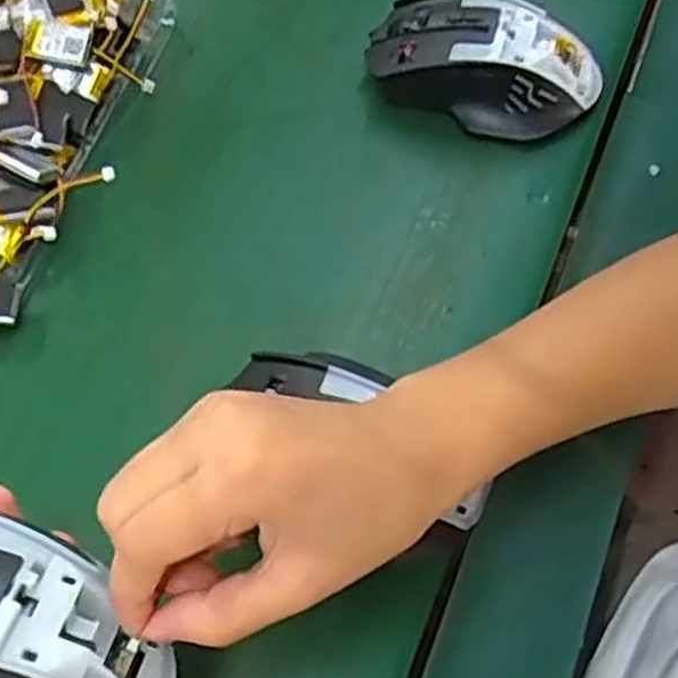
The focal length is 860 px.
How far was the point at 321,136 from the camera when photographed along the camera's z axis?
0.45 m

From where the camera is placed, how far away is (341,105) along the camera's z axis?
0.47 m

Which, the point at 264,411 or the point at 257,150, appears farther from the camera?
the point at 257,150

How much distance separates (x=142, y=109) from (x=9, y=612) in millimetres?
291

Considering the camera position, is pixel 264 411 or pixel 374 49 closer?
pixel 264 411

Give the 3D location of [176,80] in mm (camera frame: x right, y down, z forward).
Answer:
(-86, -134, 458)

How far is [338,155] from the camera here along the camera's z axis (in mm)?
450

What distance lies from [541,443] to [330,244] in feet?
0.54

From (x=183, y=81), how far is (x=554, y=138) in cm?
19.3

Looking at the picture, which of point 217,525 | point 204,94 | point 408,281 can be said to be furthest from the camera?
point 204,94

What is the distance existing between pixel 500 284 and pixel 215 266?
0.14 m

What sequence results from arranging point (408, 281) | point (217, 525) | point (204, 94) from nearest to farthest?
point (217, 525) → point (408, 281) → point (204, 94)

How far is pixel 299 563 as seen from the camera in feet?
0.82

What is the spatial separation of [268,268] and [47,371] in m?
0.12

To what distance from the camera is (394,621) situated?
0.33 m

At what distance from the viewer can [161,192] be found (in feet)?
1.45

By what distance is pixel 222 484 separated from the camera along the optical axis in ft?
0.76

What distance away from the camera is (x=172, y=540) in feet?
0.77

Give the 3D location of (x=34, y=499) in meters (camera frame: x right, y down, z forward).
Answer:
(-0.143, 0.075, 0.396)

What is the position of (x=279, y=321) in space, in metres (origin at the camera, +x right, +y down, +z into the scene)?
(-0.030, -0.008, 0.417)

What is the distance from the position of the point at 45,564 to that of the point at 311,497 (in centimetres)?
8.9

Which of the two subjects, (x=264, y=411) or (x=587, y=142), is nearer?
(x=264, y=411)

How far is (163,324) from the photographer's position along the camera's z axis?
0.42m
